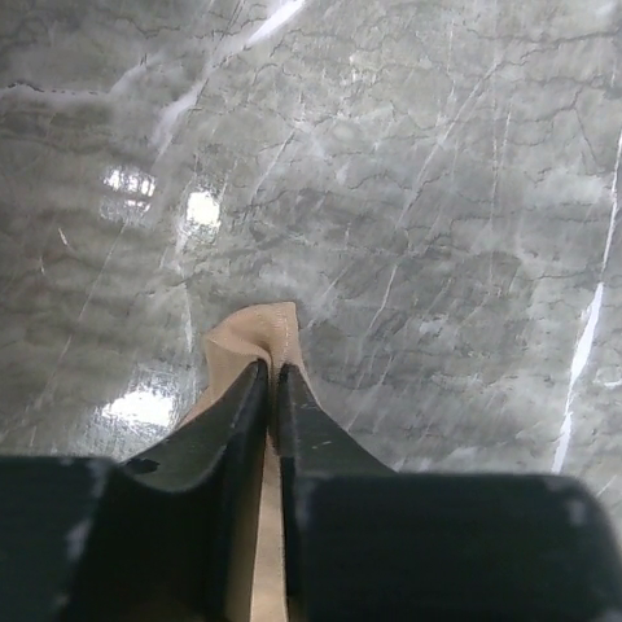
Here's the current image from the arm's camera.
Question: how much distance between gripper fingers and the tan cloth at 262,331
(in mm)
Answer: 13 millimetres

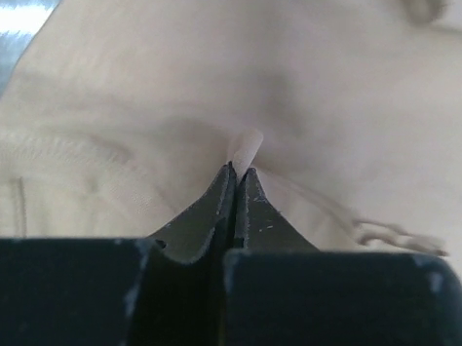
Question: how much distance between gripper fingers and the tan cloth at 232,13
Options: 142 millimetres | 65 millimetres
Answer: 65 millimetres

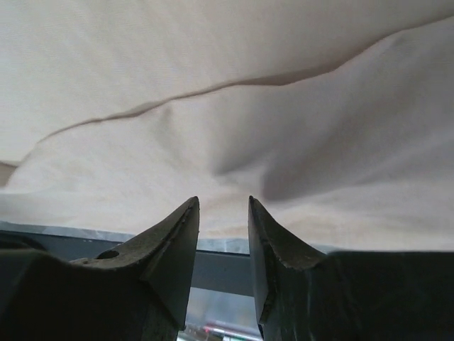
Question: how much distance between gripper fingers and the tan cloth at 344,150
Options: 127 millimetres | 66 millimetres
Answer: 66 millimetres

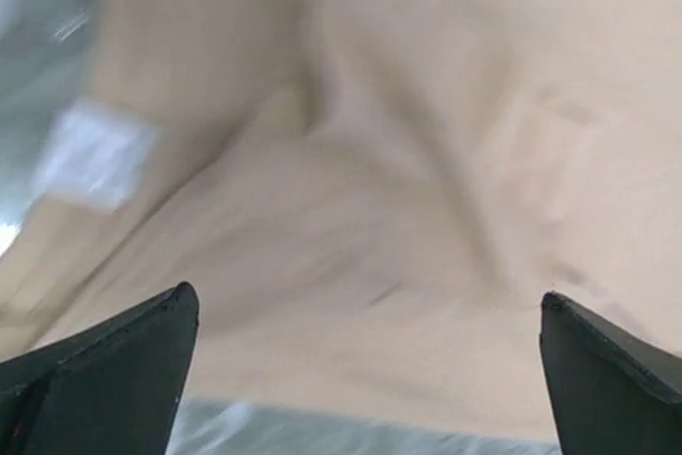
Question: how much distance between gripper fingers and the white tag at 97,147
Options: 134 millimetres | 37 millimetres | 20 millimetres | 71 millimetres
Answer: 134 millimetres

